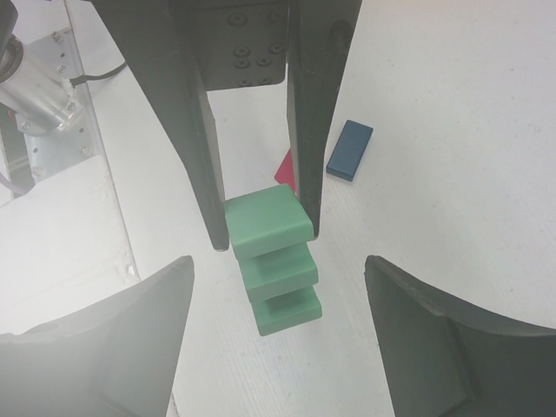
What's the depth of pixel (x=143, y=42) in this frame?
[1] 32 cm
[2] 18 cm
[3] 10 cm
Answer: 3
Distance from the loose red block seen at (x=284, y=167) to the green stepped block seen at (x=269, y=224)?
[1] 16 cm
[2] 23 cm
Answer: 2
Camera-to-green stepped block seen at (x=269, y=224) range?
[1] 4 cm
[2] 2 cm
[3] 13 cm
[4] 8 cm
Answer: 3
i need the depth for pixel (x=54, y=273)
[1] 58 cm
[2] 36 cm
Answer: 2
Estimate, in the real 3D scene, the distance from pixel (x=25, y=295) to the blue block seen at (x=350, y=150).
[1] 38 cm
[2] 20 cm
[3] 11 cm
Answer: 1
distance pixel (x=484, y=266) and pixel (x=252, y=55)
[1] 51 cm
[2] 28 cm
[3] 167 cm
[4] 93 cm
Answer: 2
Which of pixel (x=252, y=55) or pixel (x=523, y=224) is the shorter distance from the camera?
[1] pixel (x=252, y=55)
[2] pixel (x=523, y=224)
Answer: 1
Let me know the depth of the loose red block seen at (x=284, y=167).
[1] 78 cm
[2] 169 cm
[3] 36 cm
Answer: 3
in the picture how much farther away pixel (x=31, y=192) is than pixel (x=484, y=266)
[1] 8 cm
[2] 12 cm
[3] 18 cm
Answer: 1
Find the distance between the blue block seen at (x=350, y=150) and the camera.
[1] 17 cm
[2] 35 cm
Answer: 2
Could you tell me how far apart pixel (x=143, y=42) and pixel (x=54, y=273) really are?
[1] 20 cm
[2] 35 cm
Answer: 2
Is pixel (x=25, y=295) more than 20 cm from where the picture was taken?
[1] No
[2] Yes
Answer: 2
